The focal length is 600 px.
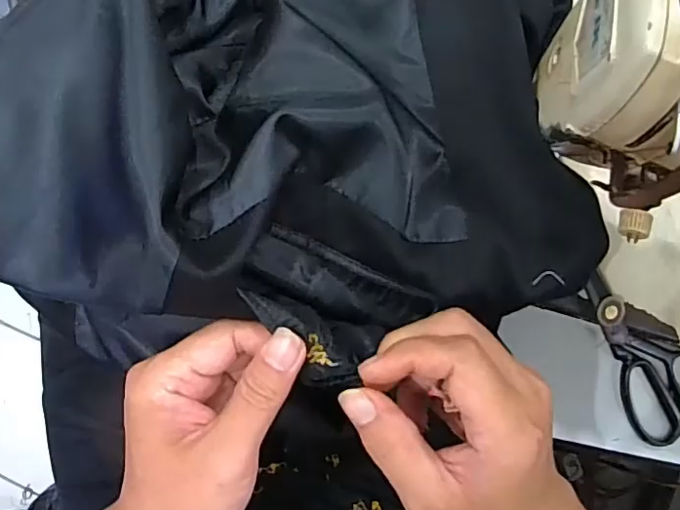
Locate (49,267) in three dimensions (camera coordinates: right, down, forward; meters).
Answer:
(-0.135, 0.008, 0.259)

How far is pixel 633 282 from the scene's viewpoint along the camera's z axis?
38.8 centimetres

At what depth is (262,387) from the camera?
0.239m

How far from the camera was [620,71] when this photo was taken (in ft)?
0.644

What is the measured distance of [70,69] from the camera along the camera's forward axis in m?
0.242

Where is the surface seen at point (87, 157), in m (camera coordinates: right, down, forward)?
(-0.109, -0.041, 0.242)

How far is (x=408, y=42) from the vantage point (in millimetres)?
324

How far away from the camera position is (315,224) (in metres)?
0.275

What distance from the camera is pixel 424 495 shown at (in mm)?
235

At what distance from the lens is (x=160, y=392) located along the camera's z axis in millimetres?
233

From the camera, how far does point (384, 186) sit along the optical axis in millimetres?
263
